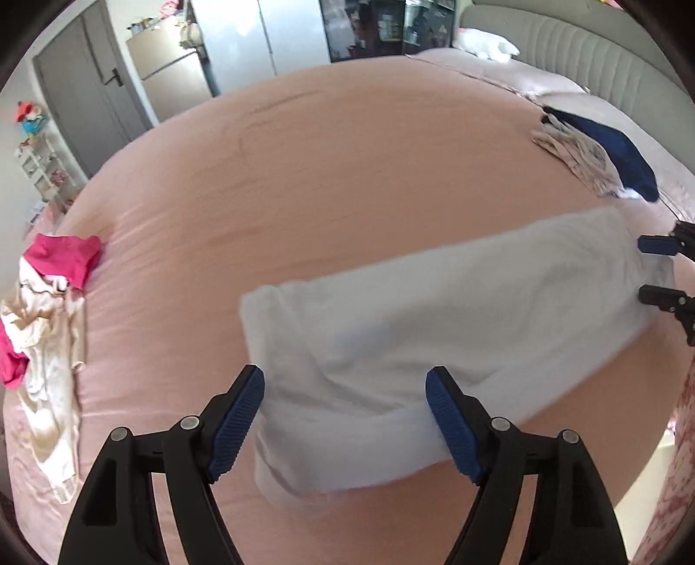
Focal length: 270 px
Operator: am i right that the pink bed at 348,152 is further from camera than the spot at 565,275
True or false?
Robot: True.
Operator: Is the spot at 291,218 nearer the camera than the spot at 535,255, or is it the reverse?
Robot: The spot at 535,255.
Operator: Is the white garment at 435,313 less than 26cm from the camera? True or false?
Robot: True.
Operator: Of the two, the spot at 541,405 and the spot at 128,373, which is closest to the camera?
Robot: The spot at 541,405.
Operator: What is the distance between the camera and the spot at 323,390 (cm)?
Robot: 12.0cm.
